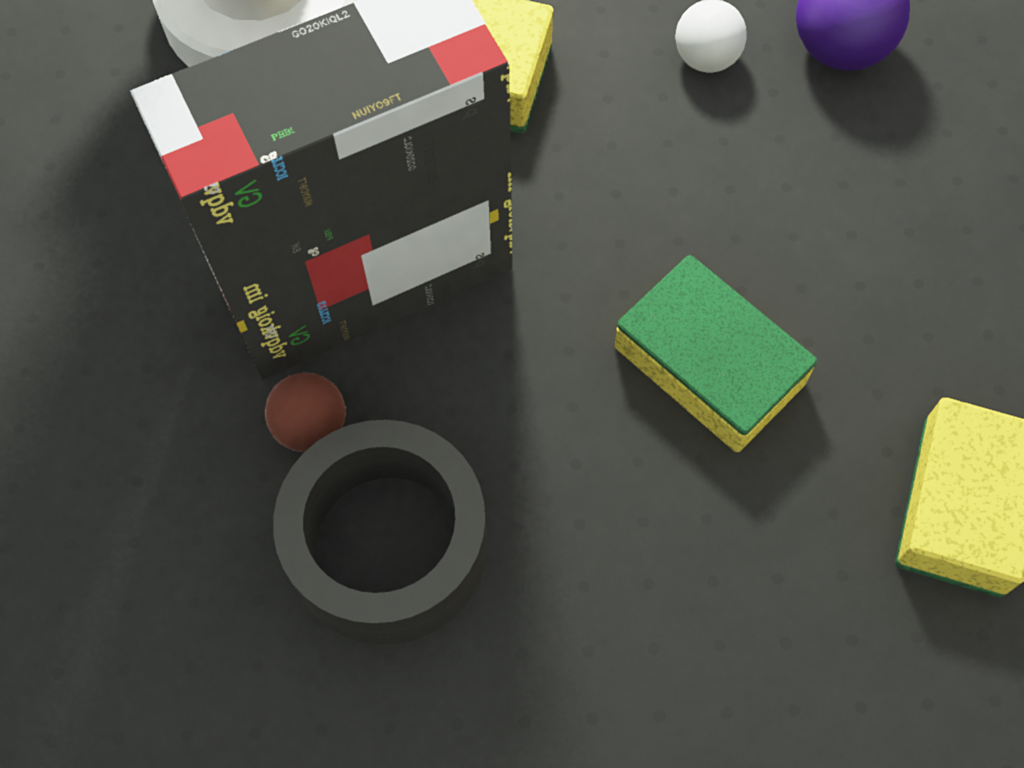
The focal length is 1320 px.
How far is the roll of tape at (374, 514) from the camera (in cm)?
67.2
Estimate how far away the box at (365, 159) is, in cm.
60.2
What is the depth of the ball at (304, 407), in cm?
68.5
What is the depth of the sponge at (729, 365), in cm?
71.2
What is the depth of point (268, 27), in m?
0.793
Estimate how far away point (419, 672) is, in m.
0.674
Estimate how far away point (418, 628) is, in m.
0.663
